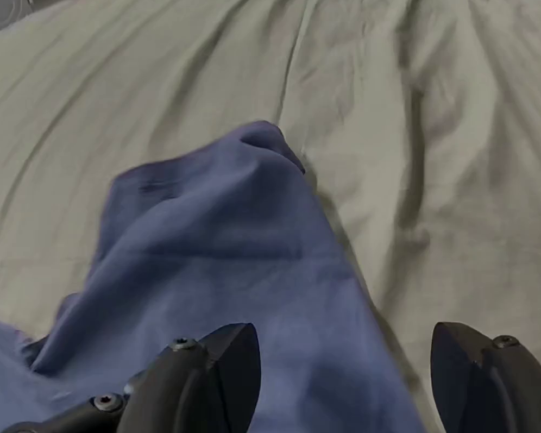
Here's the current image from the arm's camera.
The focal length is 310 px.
Distance of the spot at (173, 281) from the lens, in centimetres? Round it. Tell me briefly.

Approximately 17 cm.

Distance from camera to the spot at (287, 144): does it exceed 10 cm? True or false?

true

I'd like to know how much farther the spot at (183, 64) is than the spot at (179, 180) from where the camera is. Answer in centimetres. Round it. Tell me briefly.

Approximately 10 cm.

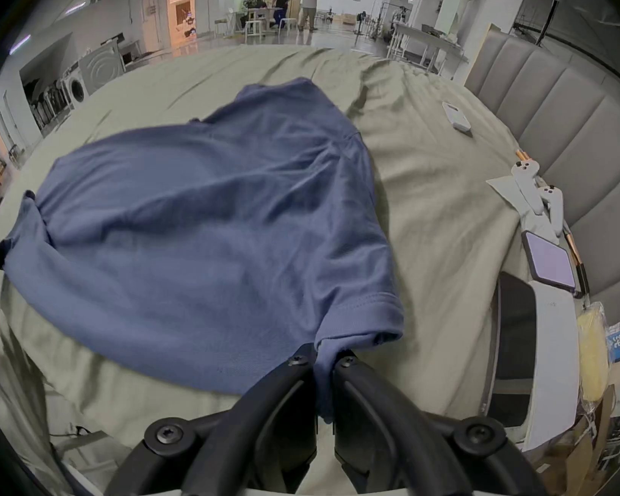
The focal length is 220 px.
Distance of the spot at (185, 271) from the lens, in centimetres? Round it. Tell me briefly.

Approximately 15 cm.

Distance from camera to the spot at (464, 380): does it exceed 30 cm? True or false?

false

I'd like to know how much farther the spot at (218, 206) is than the spot at (427, 348) from where the camera is. Answer in centimetres. Round it. Tell me briefly.

Approximately 4 cm.

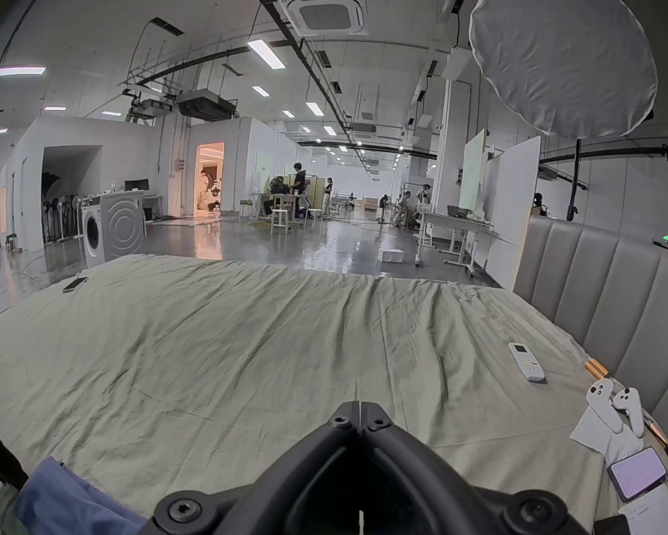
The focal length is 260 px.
Distance of the spot at (321, 363) from the lens, in centimetres? Round it. Tell me briefly.

Approximately 44 cm.

Distance from camera to the spot at (218, 225): does it exceed 1300 cm? True or false?

false

I'd like to know how much farther the spot at (245, 283) is than the spot at (447, 438) from where the camera is. Answer in centimetres. Round it. Tell me briefly.

Approximately 54 cm.

